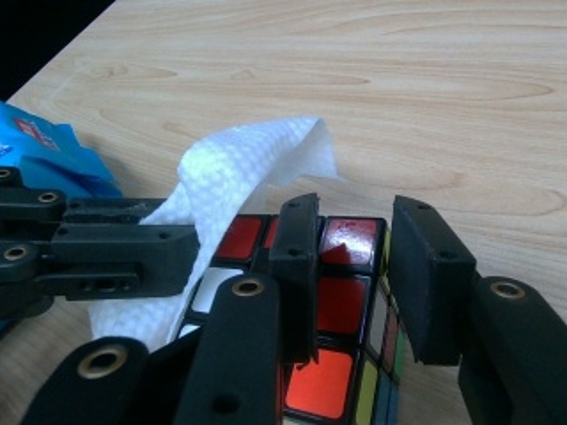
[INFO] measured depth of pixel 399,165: 187 mm.
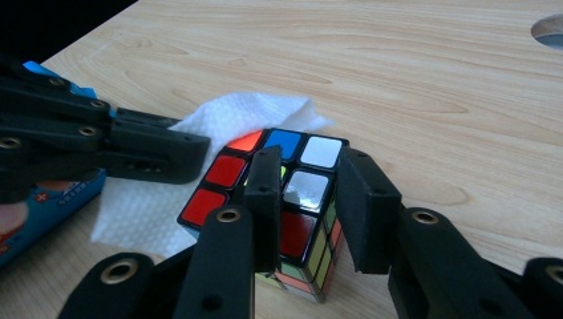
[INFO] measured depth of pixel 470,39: 226 mm.
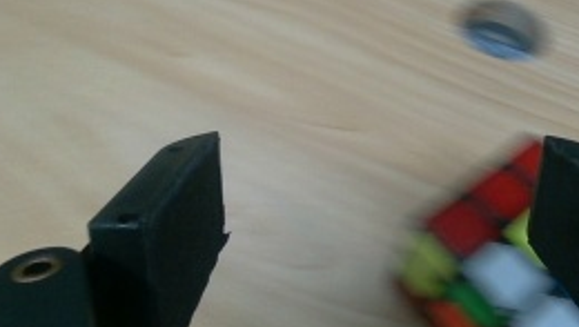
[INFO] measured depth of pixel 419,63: 246 mm.
